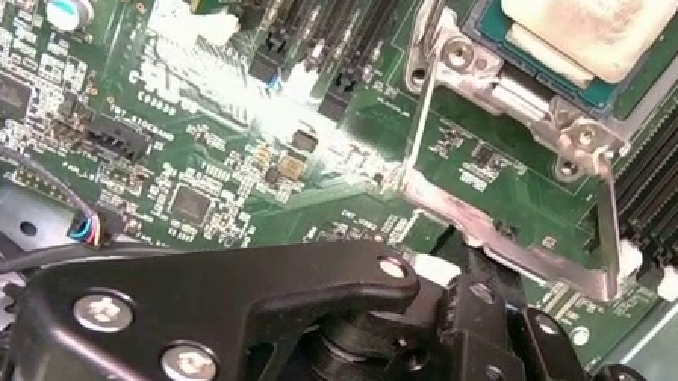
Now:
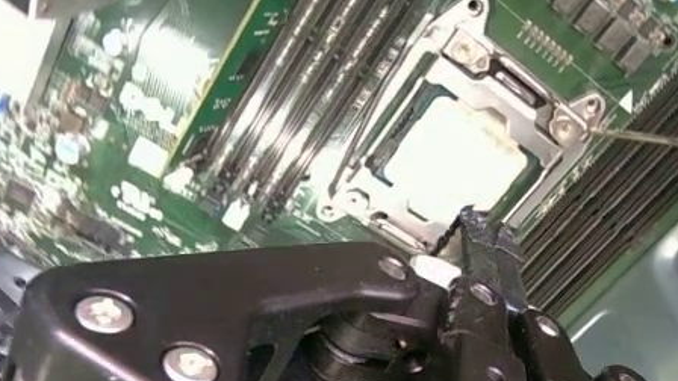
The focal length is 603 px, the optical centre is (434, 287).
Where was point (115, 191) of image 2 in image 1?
[134, 76]
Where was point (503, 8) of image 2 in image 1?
out of view
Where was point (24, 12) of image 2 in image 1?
out of view
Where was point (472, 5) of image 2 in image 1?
out of view
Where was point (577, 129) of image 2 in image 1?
out of view
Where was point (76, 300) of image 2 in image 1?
on the gripper
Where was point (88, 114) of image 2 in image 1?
out of view
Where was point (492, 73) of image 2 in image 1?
out of view
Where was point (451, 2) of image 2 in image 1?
out of view
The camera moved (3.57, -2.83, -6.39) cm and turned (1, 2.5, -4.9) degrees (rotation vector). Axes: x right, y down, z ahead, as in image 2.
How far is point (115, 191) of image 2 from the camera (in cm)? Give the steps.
Match in image 1: (134, 76)
Lens distortion: small
Without the rotation = (134, 76) rotated by (-1, -2.5, 4.9) degrees = (122, 57)
Disparity in y = 57 - 191 = -134 px
Pixels from centre = 57 - 287 = -230 px
Depth = (focal length · move down - pixels from centre · move ahead) / disparity = (603 · (-2.83) - (-230) · (-6.39)) / (-134) = (-1706.49 - 1469.7) / (-134) = -3176.19 / (-134) = 23.7 cm
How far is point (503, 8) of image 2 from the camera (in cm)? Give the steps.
Match in image 1: out of view, so can't triangulate
Depth ≈ 20.2 cm
